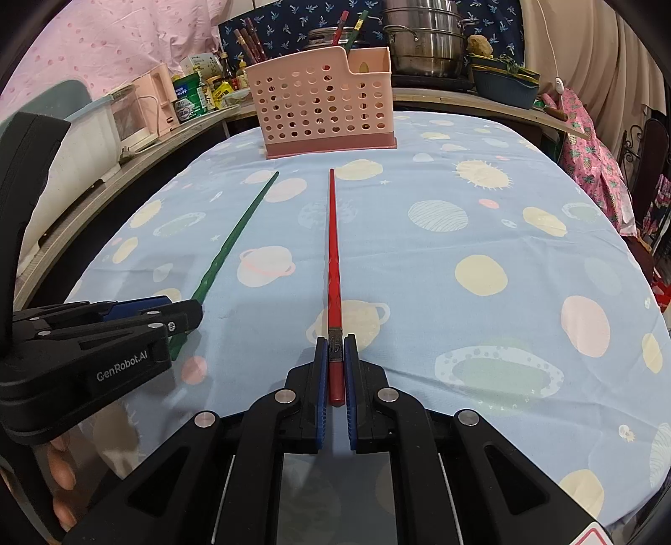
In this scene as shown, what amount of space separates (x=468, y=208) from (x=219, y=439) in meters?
0.23

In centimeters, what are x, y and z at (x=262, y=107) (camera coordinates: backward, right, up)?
(-28.1, -10.0, 23.3)

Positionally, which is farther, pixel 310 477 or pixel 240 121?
pixel 240 121

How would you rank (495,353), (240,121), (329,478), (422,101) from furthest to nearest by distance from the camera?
(240,121) > (422,101) > (495,353) > (329,478)

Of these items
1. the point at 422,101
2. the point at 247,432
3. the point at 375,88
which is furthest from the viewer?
the point at 422,101

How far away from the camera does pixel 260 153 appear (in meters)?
0.37

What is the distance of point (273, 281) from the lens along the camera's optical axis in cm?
16.9

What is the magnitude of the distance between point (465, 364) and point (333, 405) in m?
0.07

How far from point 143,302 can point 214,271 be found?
0.06 m

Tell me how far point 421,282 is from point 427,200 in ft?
0.32

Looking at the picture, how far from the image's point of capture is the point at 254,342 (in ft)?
0.45

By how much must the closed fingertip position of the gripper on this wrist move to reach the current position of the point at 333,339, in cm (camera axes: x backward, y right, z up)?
(0.2, -0.3, 0.8)

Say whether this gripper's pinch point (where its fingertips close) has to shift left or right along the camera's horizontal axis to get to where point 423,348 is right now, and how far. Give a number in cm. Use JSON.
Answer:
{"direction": "right", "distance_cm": 4.2}

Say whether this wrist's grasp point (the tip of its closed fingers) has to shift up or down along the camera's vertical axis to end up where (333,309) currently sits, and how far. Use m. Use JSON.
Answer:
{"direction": "up", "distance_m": 0.022}

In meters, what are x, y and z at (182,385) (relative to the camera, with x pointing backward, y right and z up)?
(-0.122, -0.089, -0.060)

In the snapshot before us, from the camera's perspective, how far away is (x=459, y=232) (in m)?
0.18

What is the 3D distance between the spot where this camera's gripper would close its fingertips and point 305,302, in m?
0.04

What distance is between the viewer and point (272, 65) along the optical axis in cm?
23.0

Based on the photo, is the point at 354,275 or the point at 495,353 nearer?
the point at 495,353

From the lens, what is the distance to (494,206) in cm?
19.4

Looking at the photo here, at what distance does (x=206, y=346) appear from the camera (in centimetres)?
13.9

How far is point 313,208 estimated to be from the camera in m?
0.22

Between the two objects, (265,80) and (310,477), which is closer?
(310,477)

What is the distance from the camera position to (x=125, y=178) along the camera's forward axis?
320 mm

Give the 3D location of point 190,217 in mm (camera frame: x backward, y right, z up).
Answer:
(-256, -167, 73)

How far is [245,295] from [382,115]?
0.27 metres

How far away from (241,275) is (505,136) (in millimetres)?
489
